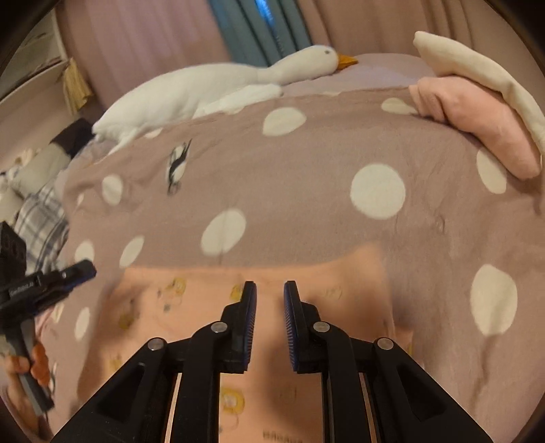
Ranking the spot at (154, 290) and the spot at (104, 196) by distance from the camera, which comes out farther?
The spot at (104, 196).
Taking depth into account, what's the distance between the spot at (173, 365) and the spot at (160, 308) (cm)? Round it. Write numbers in words.
Nineteen centimetres.
depth from camera for the spot at (248, 203)
Use cm. Round it. Write numbers in words.
Twenty-eight centimetres.
What depth does the camera see the spot at (370, 129) at (cm)? Round it. Write numbers in words.
Twenty-three centimetres.
